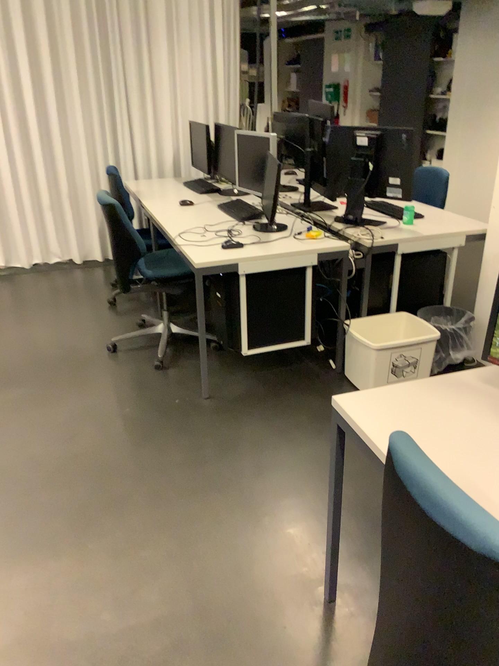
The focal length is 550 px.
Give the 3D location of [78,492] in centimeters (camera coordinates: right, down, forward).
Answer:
(-68, 66, 220)

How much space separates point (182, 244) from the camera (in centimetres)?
288

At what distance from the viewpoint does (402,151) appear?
3.59 m

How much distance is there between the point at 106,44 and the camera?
14.4 feet

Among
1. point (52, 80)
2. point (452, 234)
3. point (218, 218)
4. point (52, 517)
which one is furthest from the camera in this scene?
point (52, 80)

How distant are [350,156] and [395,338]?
42.9 inches

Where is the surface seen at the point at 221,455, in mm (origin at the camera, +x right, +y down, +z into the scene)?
(-119, 562, 2408)

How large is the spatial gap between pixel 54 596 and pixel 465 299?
255cm

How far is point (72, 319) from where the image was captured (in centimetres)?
379

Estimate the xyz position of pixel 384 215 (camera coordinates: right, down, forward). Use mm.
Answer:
(769, -619, 3129)

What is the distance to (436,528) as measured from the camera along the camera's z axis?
81cm

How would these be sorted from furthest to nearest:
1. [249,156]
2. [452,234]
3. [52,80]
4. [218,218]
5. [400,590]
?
[52,80] → [249,156] → [218,218] → [452,234] → [400,590]

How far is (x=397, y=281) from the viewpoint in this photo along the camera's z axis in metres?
3.01

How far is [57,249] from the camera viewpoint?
486cm

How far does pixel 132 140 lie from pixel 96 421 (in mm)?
2903

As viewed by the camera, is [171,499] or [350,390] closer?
[171,499]

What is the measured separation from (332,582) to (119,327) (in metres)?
2.44

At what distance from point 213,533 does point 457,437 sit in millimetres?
1049

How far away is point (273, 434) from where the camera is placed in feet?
8.34

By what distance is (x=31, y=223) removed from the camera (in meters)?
4.69

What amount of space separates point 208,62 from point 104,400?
10.7 ft

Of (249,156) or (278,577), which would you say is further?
(249,156)

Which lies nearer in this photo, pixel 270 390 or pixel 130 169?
pixel 270 390
